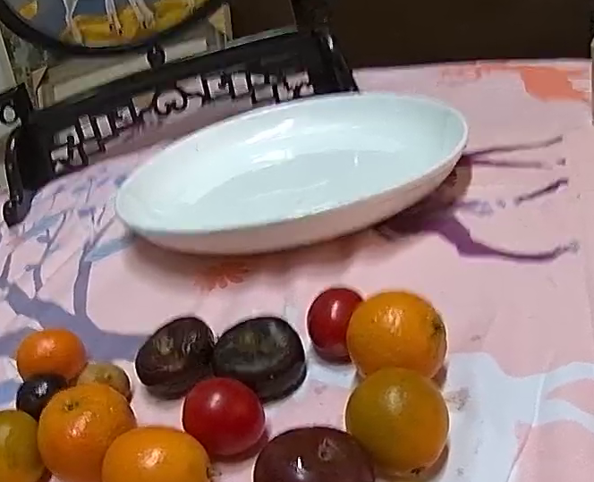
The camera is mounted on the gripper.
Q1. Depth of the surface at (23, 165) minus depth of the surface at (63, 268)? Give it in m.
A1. 0.172 m

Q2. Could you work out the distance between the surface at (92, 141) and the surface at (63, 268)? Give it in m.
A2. 0.250 m

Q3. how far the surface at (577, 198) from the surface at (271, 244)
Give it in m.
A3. 0.193 m

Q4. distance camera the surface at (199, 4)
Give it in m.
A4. 0.539 m

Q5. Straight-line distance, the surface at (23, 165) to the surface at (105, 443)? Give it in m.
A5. 0.460 m

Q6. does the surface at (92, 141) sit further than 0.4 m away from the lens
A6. yes

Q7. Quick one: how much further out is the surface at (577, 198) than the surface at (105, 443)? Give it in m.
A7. 0.119 m

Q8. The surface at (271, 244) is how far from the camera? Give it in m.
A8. 0.302 m

